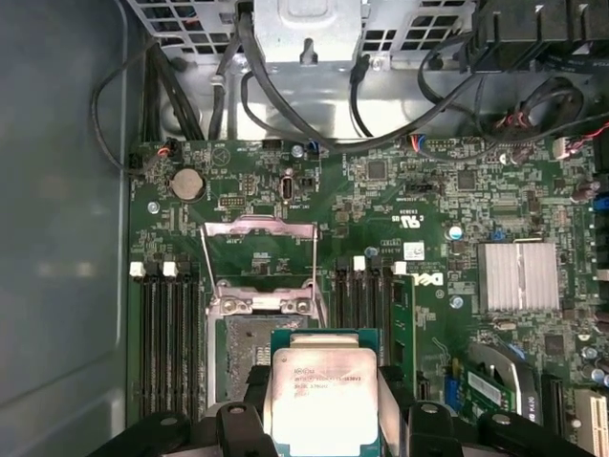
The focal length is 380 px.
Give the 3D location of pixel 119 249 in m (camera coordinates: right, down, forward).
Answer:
(-0.117, 0.013, 0.238)

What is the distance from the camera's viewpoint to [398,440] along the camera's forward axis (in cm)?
11.5

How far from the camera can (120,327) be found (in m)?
0.235

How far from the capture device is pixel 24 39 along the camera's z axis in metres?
0.159

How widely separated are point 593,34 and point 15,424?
30.5cm

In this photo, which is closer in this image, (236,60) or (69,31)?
(69,31)

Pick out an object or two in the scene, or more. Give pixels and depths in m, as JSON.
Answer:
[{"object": "cpu cover", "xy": [259, 227], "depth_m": 0.244}, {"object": "green motherboard", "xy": [380, 190], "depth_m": 0.247}]

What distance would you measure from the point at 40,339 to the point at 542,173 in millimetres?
297

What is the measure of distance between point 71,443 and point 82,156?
5.85 inches

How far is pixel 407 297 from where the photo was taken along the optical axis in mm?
212

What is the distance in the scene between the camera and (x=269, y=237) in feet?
0.804

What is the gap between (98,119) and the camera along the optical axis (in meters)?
0.217

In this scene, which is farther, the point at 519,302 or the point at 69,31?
the point at 519,302

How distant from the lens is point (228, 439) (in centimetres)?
9.2

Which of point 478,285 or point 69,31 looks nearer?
point 69,31

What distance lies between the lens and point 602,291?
9.38 inches

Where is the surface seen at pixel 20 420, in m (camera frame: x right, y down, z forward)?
(-0.118, 0.080, 0.155)

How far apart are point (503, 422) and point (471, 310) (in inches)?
5.76
